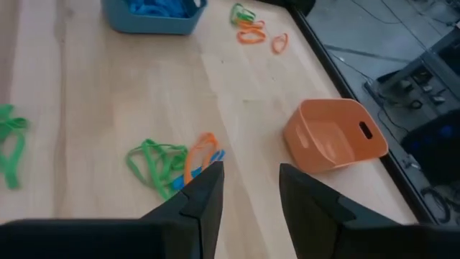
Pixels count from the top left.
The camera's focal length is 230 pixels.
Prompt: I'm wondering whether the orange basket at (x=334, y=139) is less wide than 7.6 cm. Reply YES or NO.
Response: NO

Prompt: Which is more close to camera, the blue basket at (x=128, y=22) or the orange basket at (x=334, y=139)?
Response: The blue basket

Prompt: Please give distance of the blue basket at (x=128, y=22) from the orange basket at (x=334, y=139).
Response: 375 mm

